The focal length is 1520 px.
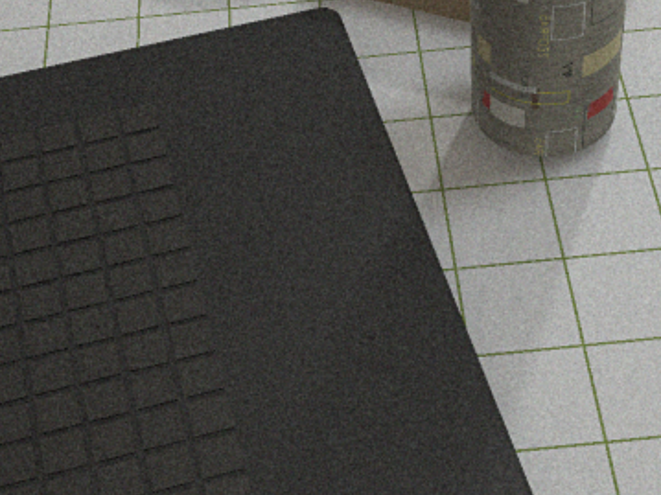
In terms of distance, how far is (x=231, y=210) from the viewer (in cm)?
65.9

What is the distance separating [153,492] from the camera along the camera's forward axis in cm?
56.9

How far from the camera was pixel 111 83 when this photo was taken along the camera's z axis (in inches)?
28.23

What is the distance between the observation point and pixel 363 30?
0.748m

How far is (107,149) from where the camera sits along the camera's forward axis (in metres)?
0.687

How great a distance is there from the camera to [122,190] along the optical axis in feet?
2.197
